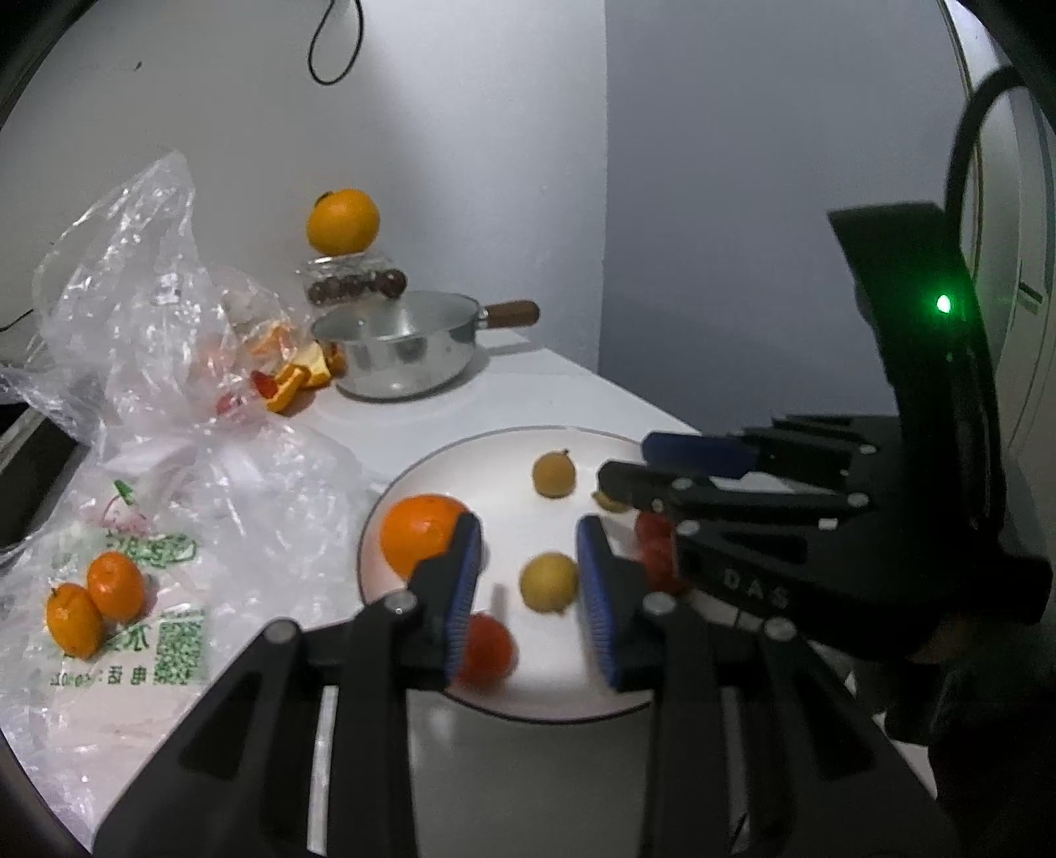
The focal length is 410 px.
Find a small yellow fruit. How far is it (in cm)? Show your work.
Position in the image: (552, 472)
Endpoints: (551, 452), (556, 498)
Size in the image = √((556 − 551)² + (498 − 452)²) = 46 px
Physical size ≈ 2.6 cm
Depth = focal length × physical size ÷ size in the image = 410 × 2.6 ÷ 46 = 23.2 cm
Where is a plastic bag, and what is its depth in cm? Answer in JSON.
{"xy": [239, 511], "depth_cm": 16.3}
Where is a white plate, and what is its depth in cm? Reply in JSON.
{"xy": [555, 683], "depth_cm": 13.4}
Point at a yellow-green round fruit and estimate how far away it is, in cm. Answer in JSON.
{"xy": [548, 579], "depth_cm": 15.6}
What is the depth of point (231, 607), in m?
0.149
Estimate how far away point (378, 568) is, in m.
0.161
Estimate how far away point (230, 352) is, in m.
0.284
